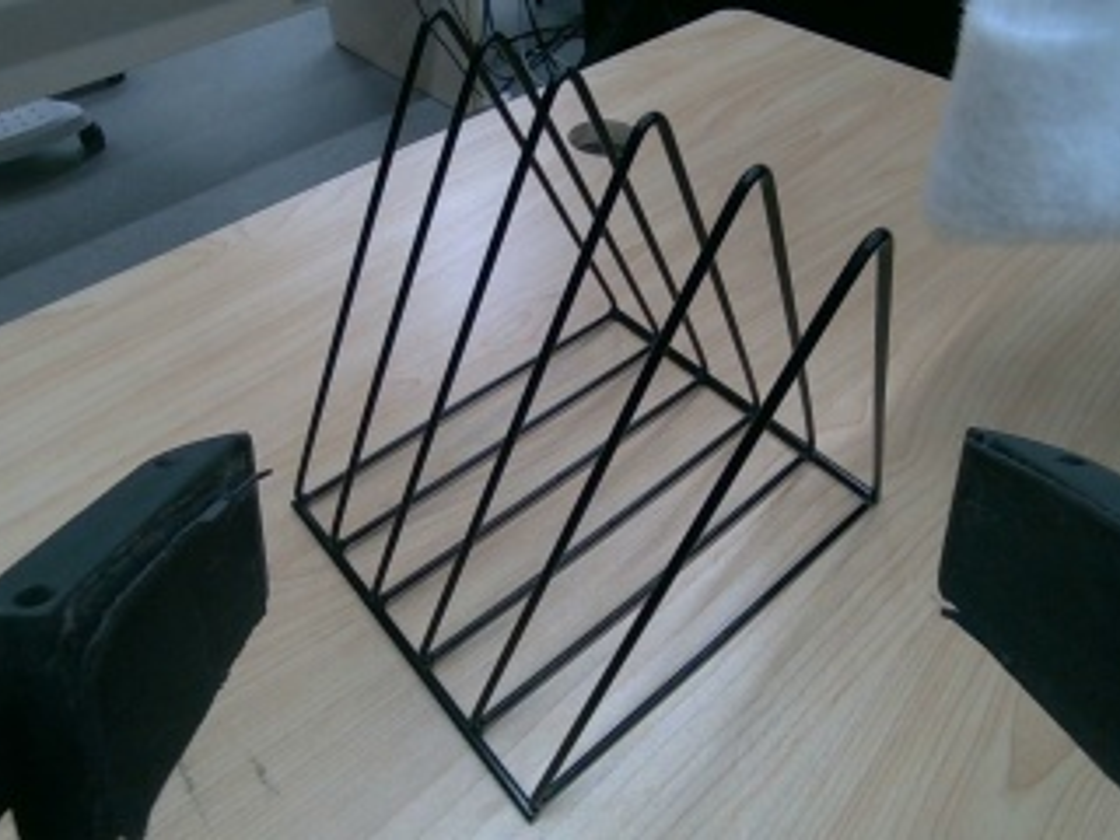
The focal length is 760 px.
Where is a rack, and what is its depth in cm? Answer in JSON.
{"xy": [547, 575], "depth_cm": 22.3}
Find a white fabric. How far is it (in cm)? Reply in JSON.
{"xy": [1104, 110], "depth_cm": 22.6}
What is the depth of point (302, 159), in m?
1.617
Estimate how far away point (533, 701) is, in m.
0.271
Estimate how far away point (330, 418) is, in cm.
35.9
